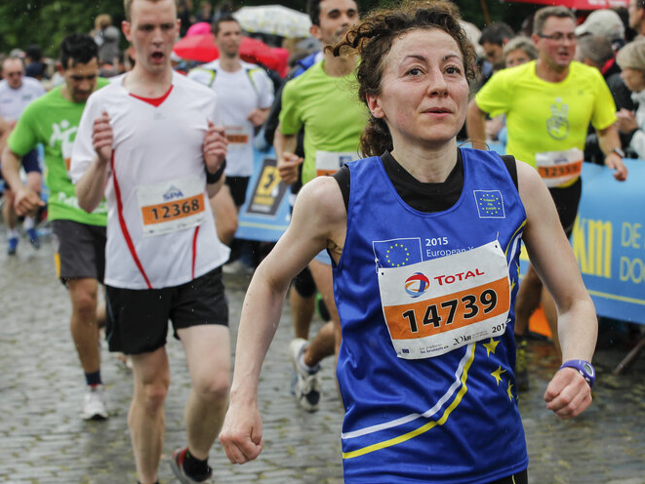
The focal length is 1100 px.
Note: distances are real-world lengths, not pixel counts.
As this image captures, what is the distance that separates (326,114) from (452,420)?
3750 mm

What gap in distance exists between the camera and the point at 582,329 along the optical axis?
2832 millimetres

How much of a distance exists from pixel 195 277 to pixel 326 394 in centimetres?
233

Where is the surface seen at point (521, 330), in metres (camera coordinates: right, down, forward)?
(1.30, 0.58, 7.24)

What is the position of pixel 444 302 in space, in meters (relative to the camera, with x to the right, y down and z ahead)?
(0.31, 0.15, 2.78)

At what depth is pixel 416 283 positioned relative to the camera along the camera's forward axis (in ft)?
9.04

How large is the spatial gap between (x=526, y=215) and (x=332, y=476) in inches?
114

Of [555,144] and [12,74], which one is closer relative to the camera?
[555,144]

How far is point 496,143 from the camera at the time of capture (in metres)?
9.51

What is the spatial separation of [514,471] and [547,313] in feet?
13.9

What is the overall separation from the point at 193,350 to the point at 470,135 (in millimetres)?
3240

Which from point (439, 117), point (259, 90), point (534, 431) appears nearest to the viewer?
point (439, 117)

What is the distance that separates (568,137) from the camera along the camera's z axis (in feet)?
23.0

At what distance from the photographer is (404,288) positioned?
275 centimetres

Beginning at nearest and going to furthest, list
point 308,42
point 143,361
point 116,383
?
point 143,361, point 116,383, point 308,42

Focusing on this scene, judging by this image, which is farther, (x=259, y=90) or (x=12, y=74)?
(x=12, y=74)

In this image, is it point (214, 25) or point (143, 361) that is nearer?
point (143, 361)

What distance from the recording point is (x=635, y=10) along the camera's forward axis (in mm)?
9029

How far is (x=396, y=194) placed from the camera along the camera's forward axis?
2.79 m

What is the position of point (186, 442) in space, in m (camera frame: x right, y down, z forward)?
(-0.75, 1.11, 6.13)

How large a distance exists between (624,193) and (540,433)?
2362 millimetres

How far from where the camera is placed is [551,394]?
264cm

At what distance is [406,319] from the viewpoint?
2.76 metres
